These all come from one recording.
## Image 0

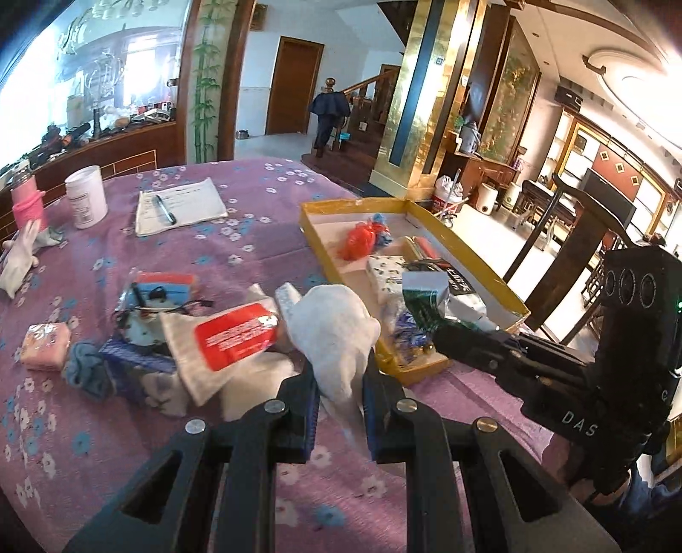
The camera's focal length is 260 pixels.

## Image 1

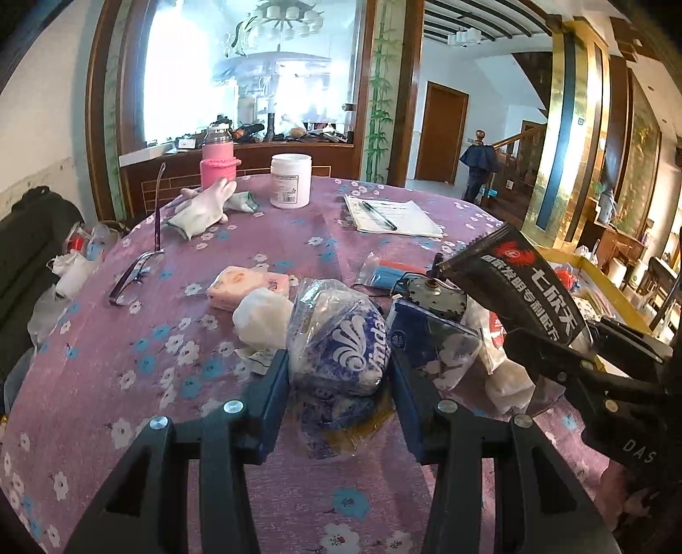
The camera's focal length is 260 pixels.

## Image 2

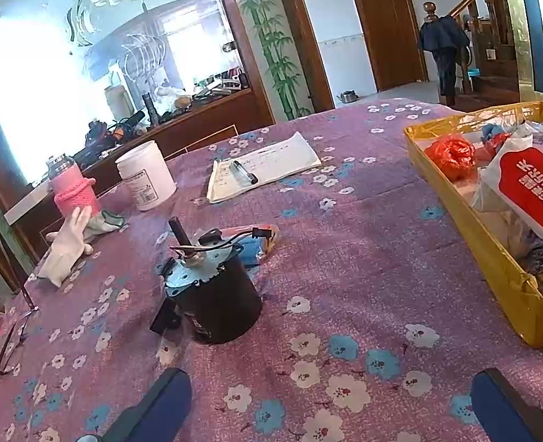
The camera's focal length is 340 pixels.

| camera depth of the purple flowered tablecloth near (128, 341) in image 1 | 0.197 m |
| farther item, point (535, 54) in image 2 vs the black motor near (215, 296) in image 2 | point (535, 54) in image 2 |
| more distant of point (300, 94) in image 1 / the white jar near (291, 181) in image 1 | point (300, 94) in image 1 |
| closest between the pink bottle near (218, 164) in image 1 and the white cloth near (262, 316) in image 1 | the white cloth |
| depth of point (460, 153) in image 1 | 4.380 m |
